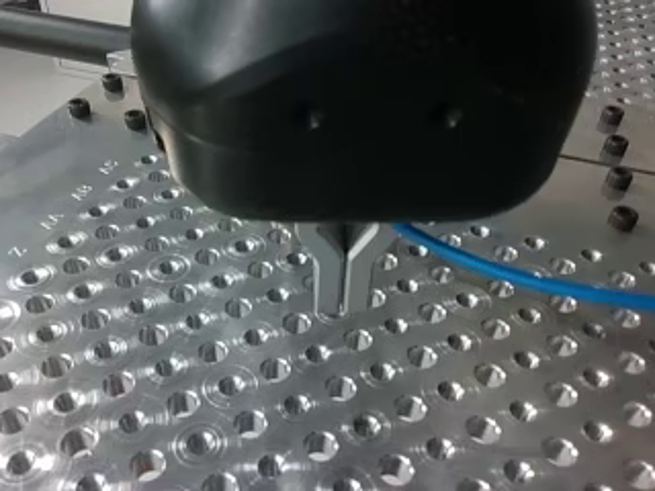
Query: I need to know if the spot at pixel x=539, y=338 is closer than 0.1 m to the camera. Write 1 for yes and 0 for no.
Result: 0
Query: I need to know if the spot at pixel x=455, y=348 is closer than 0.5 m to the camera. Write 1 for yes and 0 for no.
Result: 1
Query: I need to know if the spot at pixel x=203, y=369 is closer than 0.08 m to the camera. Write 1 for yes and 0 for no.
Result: 0
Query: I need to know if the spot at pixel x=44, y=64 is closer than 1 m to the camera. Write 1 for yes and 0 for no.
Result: 0
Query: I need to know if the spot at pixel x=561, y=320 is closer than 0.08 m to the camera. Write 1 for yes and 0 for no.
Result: 0
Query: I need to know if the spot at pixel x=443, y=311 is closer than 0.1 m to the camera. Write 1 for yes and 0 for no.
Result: 0
